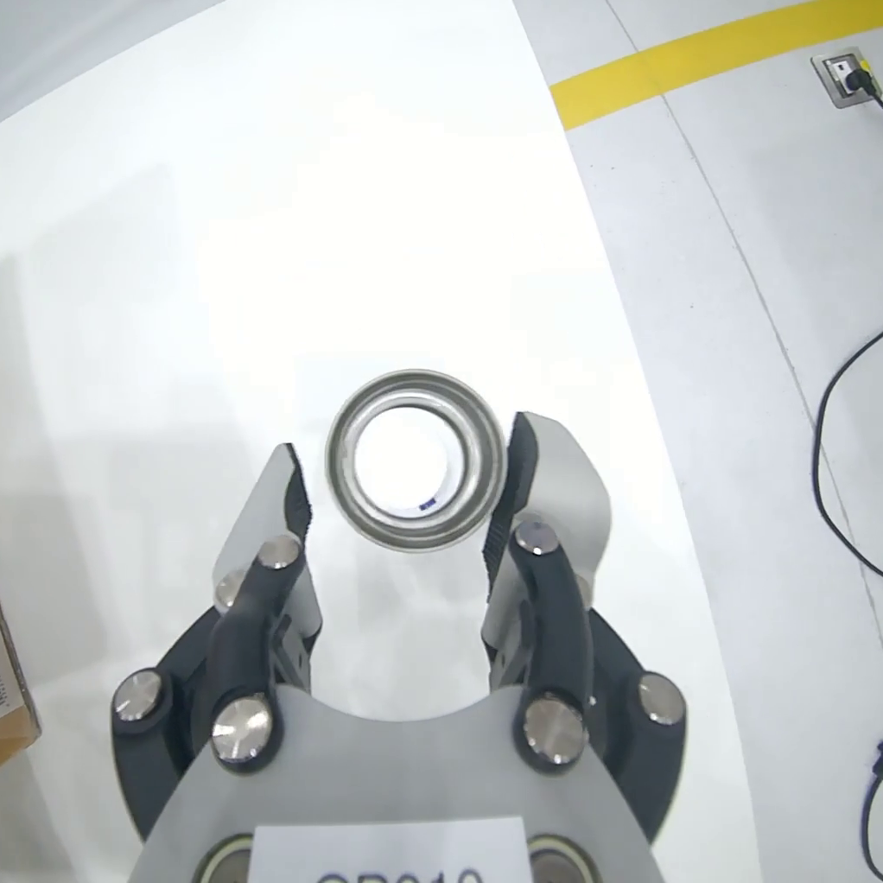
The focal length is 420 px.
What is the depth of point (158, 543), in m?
0.21
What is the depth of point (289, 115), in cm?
20.3
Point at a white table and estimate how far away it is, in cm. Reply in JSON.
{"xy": [222, 231], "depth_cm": 20.7}
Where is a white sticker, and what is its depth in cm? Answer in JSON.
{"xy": [390, 848], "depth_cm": 4.7}
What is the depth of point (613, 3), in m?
0.74
